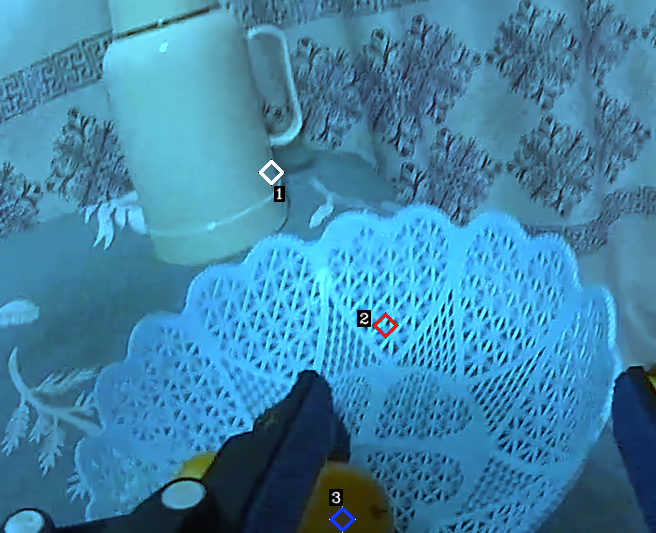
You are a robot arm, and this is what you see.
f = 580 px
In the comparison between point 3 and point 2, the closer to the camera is point 3.
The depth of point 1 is 469 mm.
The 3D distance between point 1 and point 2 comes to 218 mm.
